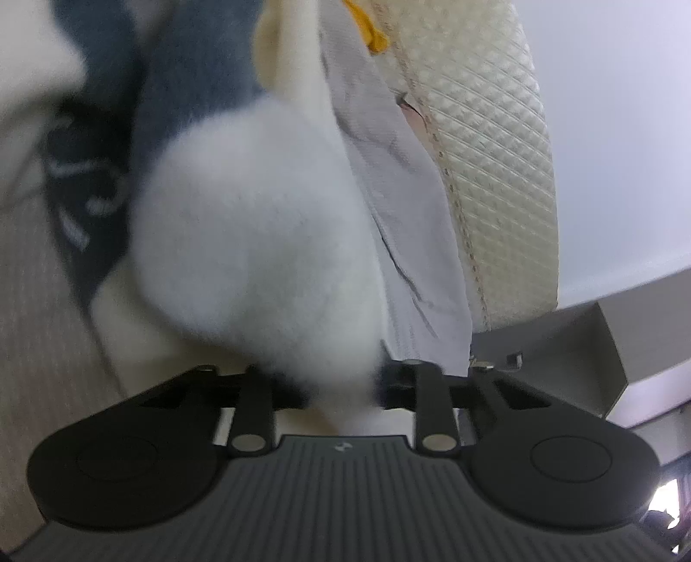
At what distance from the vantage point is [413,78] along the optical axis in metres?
0.723

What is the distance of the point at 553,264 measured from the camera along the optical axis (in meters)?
0.994

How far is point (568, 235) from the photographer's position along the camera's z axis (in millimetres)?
1007

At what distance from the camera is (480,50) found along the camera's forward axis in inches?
25.03

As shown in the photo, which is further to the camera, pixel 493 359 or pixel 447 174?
pixel 493 359

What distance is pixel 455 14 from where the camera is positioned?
0.583 m

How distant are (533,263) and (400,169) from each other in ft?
2.316

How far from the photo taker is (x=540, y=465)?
4.4 cm

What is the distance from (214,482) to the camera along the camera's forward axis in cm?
4.5

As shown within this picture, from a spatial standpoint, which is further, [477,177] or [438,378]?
[477,177]

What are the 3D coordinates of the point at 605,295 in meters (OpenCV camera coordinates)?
(1.215, 0.095, 1.137)

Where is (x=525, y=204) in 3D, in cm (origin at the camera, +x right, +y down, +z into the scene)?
(57.1, -22.0, 88.5)

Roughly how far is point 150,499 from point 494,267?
45.53 inches

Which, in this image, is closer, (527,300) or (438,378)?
(438,378)

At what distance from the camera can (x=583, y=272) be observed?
1.097 m

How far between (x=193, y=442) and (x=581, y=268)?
4.776ft

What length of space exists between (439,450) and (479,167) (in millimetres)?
942

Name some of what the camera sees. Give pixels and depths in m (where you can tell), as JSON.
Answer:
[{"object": "cream quilted mattress", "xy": [497, 143], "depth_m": 0.791}, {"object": "white fleece garment", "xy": [255, 225]}, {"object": "dark blue-grey panel", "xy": [186, 82]}, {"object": "grey box", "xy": [562, 359], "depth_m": 1.310}]
